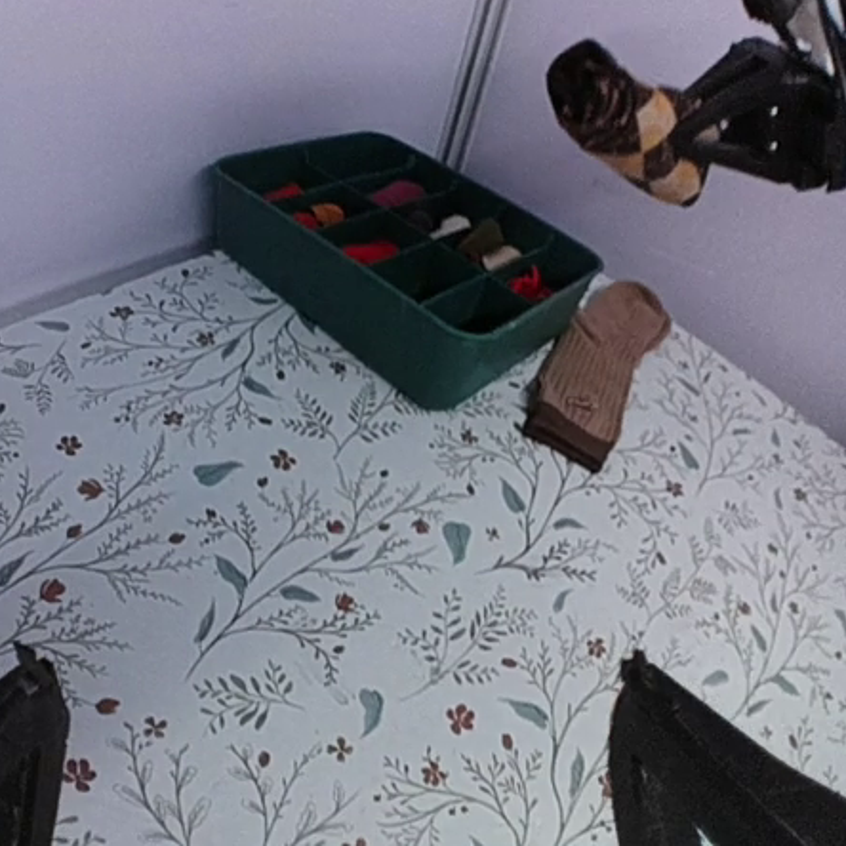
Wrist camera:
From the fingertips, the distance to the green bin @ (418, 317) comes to 14.6 in.
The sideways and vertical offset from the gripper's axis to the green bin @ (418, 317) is 2.3 in right and 2.6 in down.
